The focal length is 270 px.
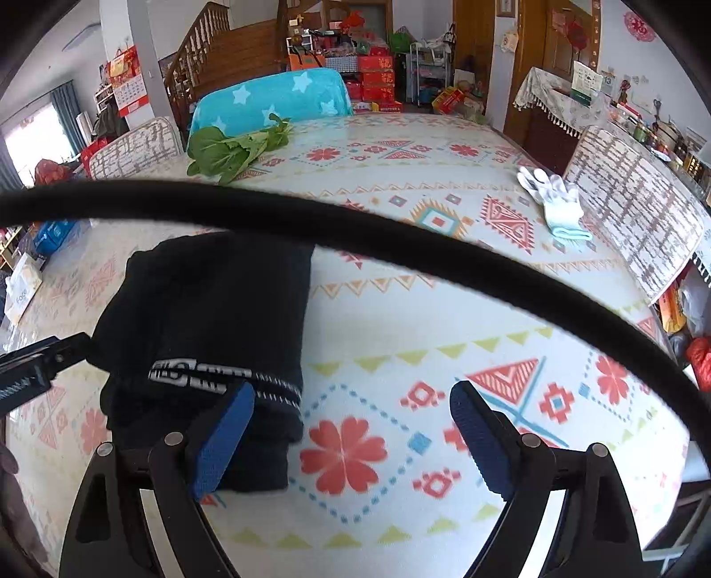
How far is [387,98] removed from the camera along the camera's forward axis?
1962mm

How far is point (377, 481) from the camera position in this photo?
0.142 meters

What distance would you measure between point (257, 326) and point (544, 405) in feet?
0.674

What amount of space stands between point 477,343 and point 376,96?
261.8 centimetres

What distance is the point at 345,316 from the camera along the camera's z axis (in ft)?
0.699

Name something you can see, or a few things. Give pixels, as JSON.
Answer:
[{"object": "black cable", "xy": [400, 249]}]

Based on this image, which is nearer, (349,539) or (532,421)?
(349,539)

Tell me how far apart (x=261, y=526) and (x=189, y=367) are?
111mm

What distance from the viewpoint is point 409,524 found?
0.123 metres

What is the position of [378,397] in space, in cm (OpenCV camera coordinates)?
(1.8, 6.1, 17.4)

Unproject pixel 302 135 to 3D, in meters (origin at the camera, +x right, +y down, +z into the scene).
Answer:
(-0.096, -0.334, 0.455)

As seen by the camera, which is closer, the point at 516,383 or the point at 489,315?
the point at 516,383

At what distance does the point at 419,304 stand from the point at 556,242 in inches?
8.25

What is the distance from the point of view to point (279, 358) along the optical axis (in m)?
0.140

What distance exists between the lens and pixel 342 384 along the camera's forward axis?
7.13 inches

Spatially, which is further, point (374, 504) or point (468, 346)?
point (468, 346)

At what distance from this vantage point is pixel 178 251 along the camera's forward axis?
0.571 ft

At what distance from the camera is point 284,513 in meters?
0.131
